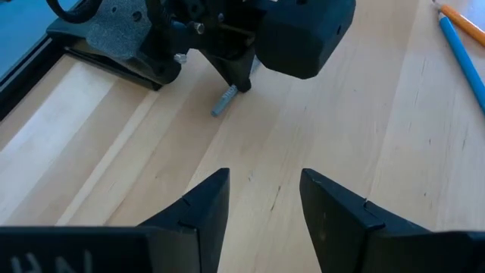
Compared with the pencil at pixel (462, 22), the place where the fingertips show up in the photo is lower.
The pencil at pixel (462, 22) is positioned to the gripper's right.
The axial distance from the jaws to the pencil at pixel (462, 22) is 6.7 in.
